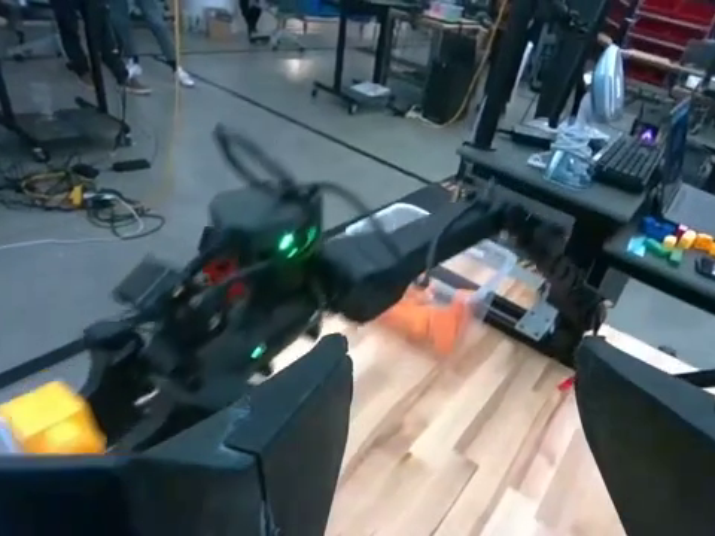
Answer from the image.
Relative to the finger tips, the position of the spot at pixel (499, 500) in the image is lower.
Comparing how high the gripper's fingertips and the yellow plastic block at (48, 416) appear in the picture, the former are higher.
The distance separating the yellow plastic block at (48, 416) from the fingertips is 29.4 cm.
